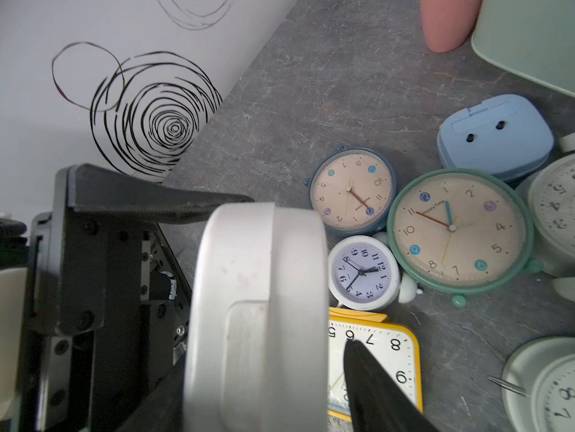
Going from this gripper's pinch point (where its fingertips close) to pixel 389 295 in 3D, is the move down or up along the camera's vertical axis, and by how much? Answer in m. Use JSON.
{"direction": "down", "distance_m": 0.033}

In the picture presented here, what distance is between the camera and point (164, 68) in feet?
1.762

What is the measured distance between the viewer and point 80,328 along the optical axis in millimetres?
100

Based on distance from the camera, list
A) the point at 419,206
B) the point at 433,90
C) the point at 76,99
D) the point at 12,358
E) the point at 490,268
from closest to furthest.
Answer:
the point at 12,358
the point at 490,268
the point at 419,206
the point at 433,90
the point at 76,99

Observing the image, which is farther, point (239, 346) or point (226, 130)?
point (226, 130)

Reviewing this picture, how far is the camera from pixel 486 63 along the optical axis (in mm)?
348

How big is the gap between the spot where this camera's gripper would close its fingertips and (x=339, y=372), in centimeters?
23.8

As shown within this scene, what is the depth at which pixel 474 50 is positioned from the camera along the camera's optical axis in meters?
0.339

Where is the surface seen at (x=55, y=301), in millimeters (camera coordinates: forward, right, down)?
(93, -95, 33)

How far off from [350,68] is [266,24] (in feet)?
1.047

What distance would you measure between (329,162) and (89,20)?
1.641 feet

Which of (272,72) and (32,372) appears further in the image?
(272,72)

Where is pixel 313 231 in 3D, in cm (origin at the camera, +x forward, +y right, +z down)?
(7.4, 0.8, 0.4)

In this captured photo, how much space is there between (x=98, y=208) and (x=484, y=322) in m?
0.356

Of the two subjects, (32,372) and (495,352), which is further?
(495,352)

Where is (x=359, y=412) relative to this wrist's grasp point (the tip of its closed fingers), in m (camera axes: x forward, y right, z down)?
(-0.011, 0.029, 0.012)

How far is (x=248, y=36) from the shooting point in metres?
0.610

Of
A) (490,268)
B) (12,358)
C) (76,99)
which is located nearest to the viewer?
(12,358)

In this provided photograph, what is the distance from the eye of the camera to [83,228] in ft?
0.348

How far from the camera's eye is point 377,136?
0.387 metres

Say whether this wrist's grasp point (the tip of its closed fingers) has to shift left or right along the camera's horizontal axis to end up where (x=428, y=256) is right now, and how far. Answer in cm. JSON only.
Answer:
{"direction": "right", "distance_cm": 15.6}

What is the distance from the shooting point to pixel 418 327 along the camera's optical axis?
0.293 metres

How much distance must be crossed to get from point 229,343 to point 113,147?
0.664 meters

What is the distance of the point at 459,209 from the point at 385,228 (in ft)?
0.279

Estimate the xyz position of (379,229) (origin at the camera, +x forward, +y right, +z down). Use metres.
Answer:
(0.325, 0.120, 0.017)

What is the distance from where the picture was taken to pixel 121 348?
0.405 feet

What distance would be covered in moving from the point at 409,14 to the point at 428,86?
151mm
